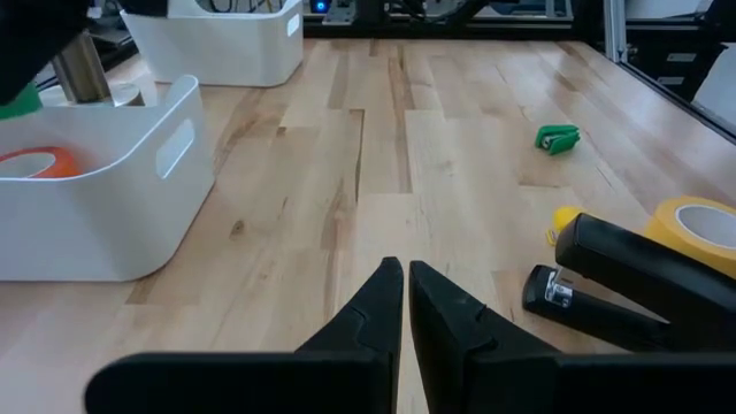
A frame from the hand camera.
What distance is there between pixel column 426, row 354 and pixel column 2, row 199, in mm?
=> Approximately 213 mm.
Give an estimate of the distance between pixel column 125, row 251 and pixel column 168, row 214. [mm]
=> Approximately 32 mm.
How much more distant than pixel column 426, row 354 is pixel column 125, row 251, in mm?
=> Approximately 126 mm.
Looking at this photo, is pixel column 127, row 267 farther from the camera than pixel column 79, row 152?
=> No.
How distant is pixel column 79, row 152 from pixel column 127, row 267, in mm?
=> Approximately 150 mm.
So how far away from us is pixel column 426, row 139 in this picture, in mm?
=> Approximately 368 mm.
